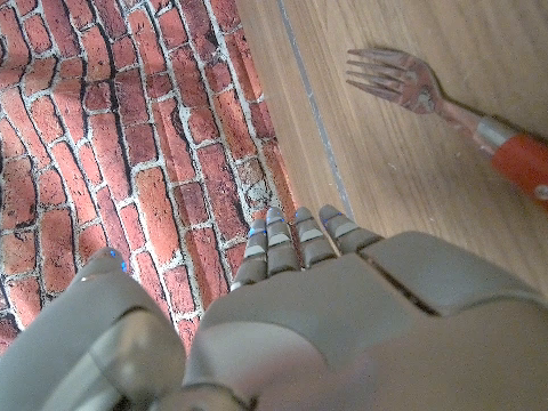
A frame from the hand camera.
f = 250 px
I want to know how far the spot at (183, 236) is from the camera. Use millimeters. The camera is 487mm from the spot at (183, 236).
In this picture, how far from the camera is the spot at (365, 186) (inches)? It's 9.6in away.
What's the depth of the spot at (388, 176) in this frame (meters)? Around 0.205m.
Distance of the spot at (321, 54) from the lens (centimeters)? That's 25.3cm.
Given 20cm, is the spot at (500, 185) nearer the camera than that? yes
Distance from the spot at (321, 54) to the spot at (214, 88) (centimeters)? That's roughly 42.0cm.
